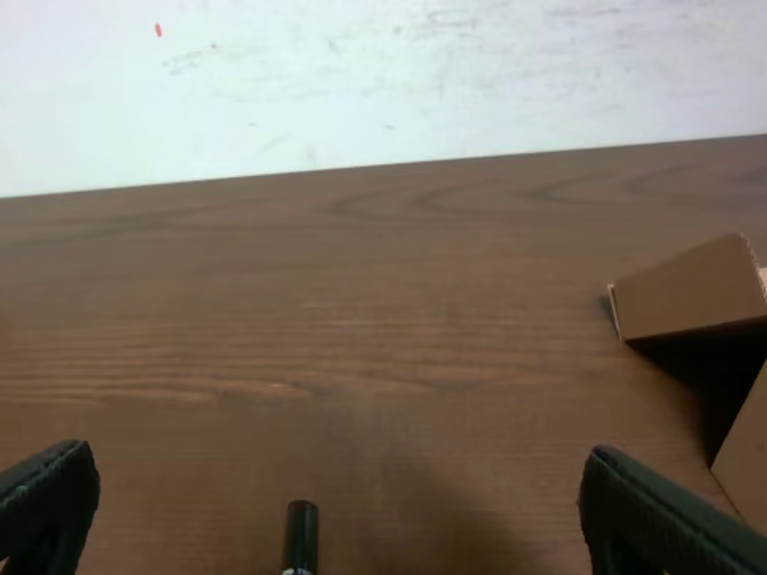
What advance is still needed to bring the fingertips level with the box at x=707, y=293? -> About 146 millimetres along the axis.
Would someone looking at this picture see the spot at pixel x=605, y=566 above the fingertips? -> No.
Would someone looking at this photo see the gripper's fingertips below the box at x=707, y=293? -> Yes.
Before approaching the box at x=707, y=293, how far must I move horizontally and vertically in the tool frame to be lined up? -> Move the gripper 176 millimetres right and 36 millimetres down.
